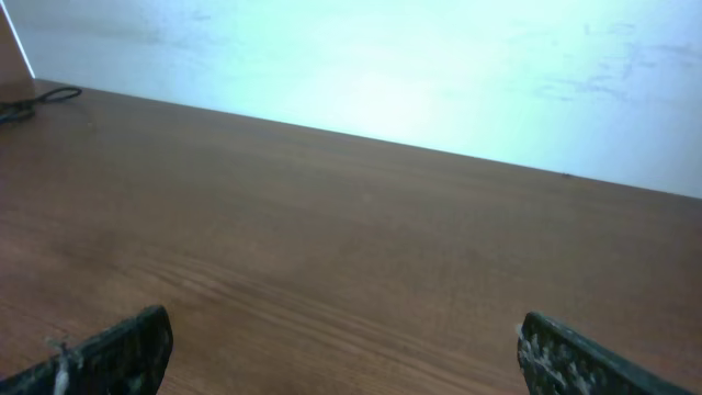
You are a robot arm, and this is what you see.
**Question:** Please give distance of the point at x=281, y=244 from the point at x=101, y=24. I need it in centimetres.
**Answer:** It comes to 68.8 cm.

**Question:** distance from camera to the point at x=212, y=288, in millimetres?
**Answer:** Close to 321 mm.

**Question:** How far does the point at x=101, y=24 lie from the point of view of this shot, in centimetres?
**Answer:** Approximately 72.5 cm.

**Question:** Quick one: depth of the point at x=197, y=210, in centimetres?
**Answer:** Its depth is about 42.3 cm.

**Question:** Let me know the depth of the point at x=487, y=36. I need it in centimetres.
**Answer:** Around 51.1 cm.

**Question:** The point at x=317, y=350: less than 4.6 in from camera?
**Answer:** No

